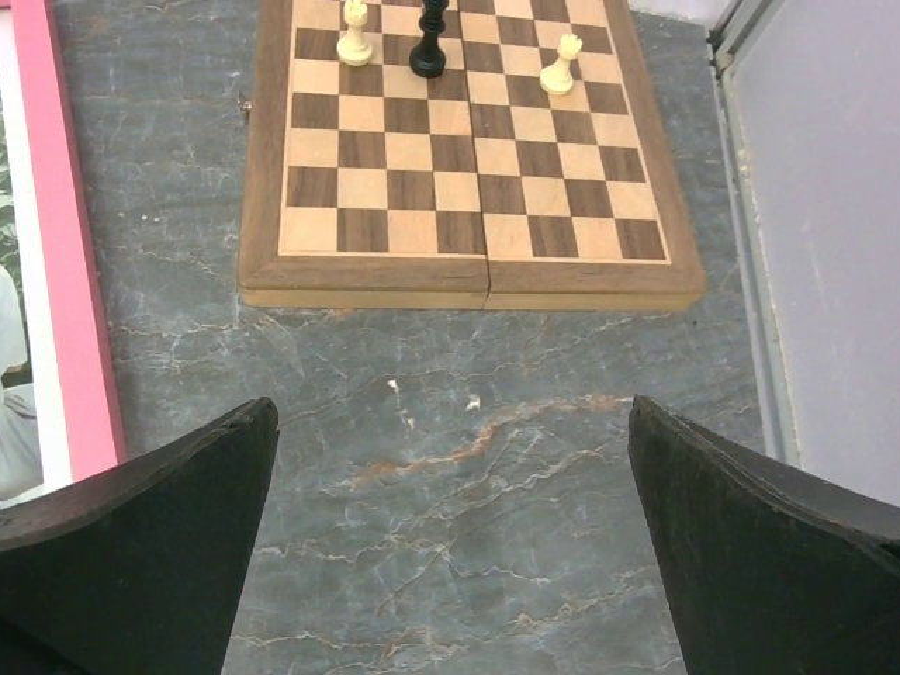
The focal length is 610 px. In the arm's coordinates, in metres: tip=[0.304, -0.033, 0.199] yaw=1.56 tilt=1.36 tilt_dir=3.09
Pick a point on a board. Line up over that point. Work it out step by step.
Board: pixel (460, 190)
Spot straight below the gripper: (392, 533)
Offset right in the image: about 0.031 m
Offset up in the image: about 0.204 m
Image right, in the arm's axes = (cos(yaw), sin(yaw)) = (cos(1.56), sin(1.56)) = (0.011, 1.000)
Image up, in the arm's axes = (-sin(yaw), cos(yaw)) = (-1.000, 0.011)
Move = offset right * image right + offset up * image up = 0.031 * (0.011, 1.000) + 0.204 * (-1.000, 0.011) = (-0.204, 0.033) m
Target = tip + move = (0.304, -0.033) + (-0.204, 0.033) = (0.100, 0.000) m
Distance to move = sqrt((-0.204)^2 + 0.033^2) = 0.207 m
Lined up before moving (within 0.02 m)? 0.207 >= 0.02, so no
